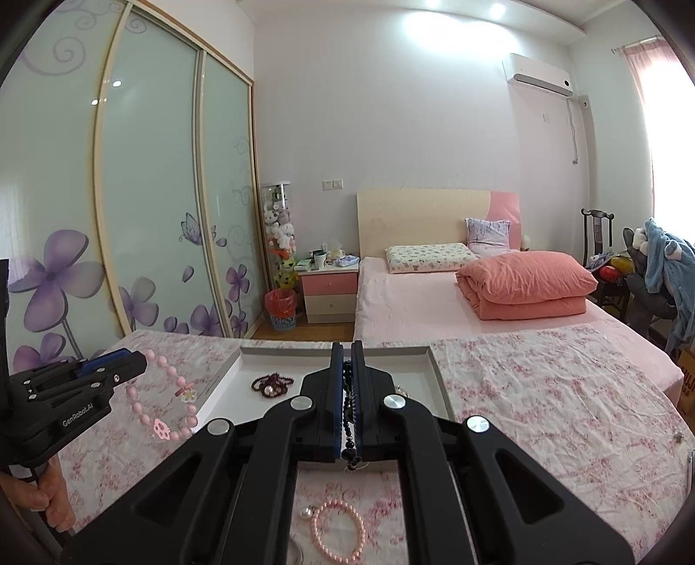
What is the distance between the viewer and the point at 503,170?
2016mm

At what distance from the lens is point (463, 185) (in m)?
2.106

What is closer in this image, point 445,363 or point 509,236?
point 445,363

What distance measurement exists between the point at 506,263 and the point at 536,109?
2.079 metres

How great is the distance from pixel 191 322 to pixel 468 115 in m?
2.699

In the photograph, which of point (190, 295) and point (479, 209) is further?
point (479, 209)

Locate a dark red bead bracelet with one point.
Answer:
(272, 385)

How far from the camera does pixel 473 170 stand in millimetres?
2052

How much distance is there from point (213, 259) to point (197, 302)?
0.298 metres

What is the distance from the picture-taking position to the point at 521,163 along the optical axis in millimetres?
1967

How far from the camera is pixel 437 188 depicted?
2.137 metres

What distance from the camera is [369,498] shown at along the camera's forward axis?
20.1 centimetres

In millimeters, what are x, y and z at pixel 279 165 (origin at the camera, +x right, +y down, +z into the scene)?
(-603, -1044, 2191)

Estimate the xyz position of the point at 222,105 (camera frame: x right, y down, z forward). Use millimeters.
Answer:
(-933, -1326, 1532)

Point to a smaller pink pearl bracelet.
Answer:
[339, 537]

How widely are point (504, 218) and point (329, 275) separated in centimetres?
162.3

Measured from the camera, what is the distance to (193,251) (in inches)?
55.14

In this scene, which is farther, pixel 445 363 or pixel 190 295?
pixel 190 295

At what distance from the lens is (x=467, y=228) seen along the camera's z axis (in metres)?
2.072
